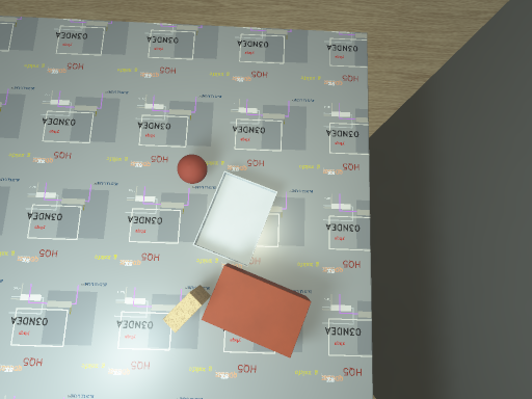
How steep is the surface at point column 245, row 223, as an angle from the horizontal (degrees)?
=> 0 degrees
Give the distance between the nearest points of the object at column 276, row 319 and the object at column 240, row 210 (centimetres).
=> 0.8 centimetres
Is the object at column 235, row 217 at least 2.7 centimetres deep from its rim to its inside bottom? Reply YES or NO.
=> NO
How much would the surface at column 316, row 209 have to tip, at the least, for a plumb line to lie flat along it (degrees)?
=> 90 degrees
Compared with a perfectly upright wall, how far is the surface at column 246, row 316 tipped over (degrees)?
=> 90 degrees
